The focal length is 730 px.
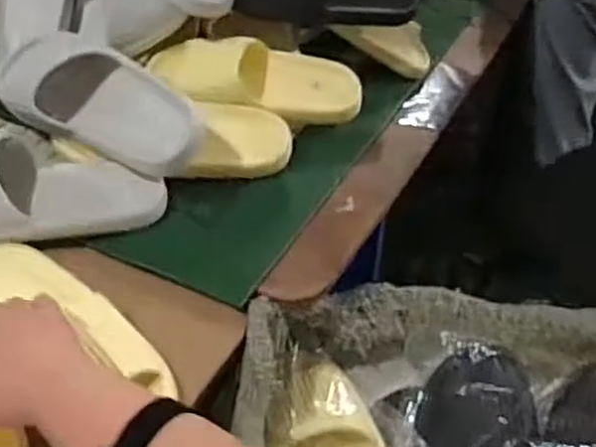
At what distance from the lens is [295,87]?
0.891m

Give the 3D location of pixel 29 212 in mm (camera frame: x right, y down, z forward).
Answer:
(-268, -11, 734)

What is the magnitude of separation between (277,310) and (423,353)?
204 millimetres

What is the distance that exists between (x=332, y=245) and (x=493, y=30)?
0.610 m

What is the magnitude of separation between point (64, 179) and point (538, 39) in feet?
3.042

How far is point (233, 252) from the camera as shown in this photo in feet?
2.406

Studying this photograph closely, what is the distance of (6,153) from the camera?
72.3 cm

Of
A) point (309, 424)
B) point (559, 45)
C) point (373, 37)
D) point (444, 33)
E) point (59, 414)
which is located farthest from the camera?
point (559, 45)

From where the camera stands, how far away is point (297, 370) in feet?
2.457

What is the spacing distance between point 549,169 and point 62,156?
0.961 metres

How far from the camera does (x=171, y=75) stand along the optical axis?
84.3 centimetres

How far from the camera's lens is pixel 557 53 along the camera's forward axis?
51.72 inches

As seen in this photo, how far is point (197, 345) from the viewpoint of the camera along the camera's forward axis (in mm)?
651

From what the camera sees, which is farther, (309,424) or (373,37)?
(373,37)

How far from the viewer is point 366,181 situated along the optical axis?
837mm

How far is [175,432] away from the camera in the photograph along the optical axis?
43.8cm

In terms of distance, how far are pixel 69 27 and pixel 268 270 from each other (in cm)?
41.9

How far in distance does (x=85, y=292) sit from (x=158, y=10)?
0.361 m

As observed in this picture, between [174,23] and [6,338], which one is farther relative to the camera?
[174,23]

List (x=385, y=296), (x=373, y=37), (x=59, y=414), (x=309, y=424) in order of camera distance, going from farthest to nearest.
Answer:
(x=373, y=37) → (x=385, y=296) → (x=309, y=424) → (x=59, y=414)

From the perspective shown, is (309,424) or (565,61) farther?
(565,61)

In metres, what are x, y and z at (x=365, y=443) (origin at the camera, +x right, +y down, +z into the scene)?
(0.063, 0.208, 0.697)

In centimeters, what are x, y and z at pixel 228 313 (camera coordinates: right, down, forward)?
(-6.4, 8.3, 68.2)
